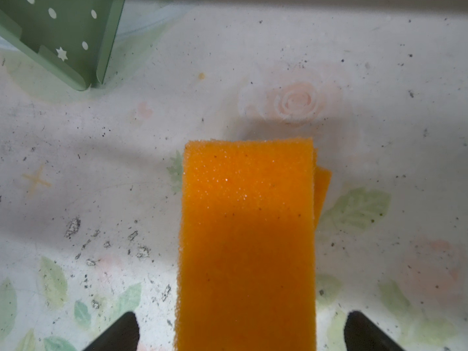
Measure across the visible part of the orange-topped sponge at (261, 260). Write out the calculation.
True size ≈ 6.7 cm
Edges: (179, 260), (314, 260)
Size in pixels = 314 - 179 = 135 px
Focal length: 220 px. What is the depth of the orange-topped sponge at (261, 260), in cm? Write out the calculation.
Depth = focal length × true size / size in pixels = 220 × 6.7 / 135 = 10.9 cm
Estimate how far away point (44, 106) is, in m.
0.216
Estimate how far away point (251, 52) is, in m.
0.194
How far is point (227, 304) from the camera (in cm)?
10.7
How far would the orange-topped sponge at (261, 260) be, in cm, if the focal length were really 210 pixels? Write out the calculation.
Depth = focal length × true size / size in pixels = 210 × 6.7 / 135 = 10.4 cm
